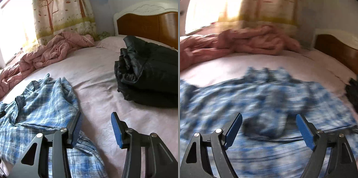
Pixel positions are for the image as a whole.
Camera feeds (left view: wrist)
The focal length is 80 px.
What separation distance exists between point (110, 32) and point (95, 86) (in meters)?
1.30

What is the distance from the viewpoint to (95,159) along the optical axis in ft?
0.31

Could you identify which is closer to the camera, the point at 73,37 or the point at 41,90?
the point at 41,90

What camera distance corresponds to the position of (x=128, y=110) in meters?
0.17

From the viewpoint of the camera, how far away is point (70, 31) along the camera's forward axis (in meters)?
0.95

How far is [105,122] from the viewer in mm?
167

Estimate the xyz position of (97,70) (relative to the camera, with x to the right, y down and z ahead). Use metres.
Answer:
(0.036, -0.083, 0.373)

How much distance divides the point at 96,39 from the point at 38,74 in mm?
926

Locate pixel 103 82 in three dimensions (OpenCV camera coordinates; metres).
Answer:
(0.050, -0.023, 0.287)

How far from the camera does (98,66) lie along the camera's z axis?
0.40 metres

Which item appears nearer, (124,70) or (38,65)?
(124,70)

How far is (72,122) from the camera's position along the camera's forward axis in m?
0.09

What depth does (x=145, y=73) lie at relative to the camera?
0.13 metres

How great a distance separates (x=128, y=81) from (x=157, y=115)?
0.337 ft

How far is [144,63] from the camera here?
134mm

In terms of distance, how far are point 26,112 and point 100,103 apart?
275 mm

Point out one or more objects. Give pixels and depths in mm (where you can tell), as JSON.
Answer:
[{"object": "wooden headboard", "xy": [165, 27]}, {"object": "curtain", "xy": [64, 17]}, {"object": "folded black puffer jacket", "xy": [158, 76], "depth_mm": 115}, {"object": "crumpled pink quilt", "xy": [49, 54], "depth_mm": 668}, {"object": "blue-and-white plaid shirt", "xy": [42, 104], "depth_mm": 268}, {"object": "pink bed sheet", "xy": [97, 82], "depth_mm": 293}]

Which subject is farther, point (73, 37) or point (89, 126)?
point (73, 37)
